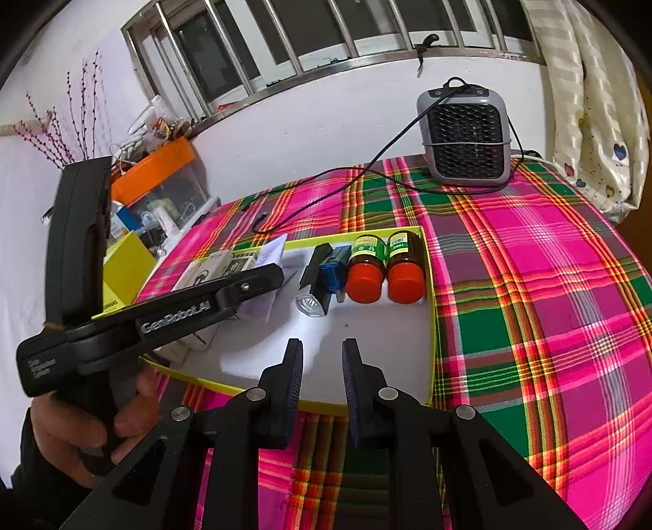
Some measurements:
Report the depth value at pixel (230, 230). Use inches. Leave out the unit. 16.7
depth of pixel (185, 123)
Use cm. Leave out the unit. 50.5
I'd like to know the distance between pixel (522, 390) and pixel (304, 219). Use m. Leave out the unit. 0.318
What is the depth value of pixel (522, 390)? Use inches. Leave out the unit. 4.3
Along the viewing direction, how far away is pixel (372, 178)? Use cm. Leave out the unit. 38.0
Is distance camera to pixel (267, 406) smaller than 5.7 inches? yes
